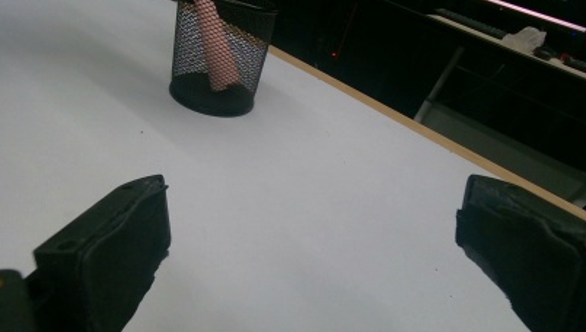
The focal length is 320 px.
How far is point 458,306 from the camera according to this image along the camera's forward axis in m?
0.20

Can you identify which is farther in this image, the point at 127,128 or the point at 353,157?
the point at 353,157

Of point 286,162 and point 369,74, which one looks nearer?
point 286,162

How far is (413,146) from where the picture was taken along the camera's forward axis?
368 millimetres

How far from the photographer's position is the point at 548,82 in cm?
90.2

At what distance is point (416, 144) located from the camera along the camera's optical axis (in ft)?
1.23

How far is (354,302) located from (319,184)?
0.10 m

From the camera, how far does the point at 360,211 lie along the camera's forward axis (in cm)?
24.1

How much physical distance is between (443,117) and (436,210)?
1526 mm

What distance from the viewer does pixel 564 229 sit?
0.06m

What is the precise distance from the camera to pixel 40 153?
7.44 inches

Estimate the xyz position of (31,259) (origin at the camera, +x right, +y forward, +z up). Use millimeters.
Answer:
(-118, 139, -42)

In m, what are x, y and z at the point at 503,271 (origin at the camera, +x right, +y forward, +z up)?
(0.050, 0.076, -0.025)

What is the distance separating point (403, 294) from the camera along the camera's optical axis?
0.623ft

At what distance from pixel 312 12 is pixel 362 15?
0.31 m

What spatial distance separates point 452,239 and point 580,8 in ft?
4.89

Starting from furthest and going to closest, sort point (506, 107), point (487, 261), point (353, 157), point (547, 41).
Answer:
point (506, 107) > point (547, 41) > point (353, 157) > point (487, 261)
